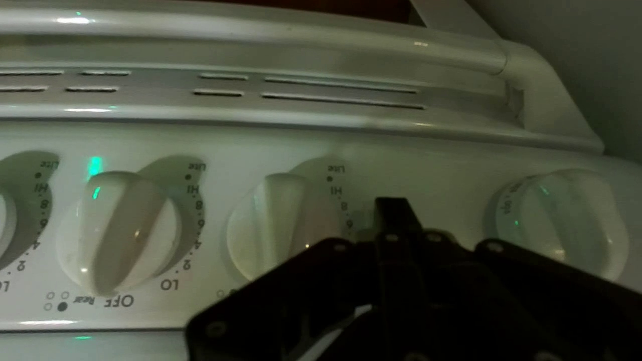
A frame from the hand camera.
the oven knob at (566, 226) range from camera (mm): 163
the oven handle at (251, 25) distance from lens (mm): 191
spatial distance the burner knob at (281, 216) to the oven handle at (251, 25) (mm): 105
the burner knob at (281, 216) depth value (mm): 152
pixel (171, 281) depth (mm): 161
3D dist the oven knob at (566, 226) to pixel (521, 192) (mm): 23
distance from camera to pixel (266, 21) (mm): 192
